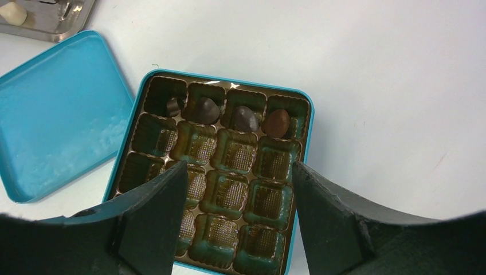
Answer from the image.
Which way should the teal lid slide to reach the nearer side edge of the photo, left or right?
left
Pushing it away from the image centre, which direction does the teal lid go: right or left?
left
